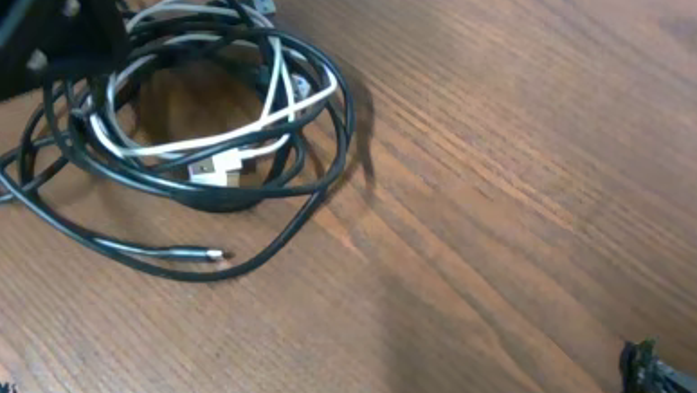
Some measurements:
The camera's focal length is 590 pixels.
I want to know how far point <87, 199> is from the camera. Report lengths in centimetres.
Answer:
29 centimetres
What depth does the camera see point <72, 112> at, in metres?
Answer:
0.28 metres
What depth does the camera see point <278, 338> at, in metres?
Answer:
0.26 metres
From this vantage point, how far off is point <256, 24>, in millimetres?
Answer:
314 millimetres
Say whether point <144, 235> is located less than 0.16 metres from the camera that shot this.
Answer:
no
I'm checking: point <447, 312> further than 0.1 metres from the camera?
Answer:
yes
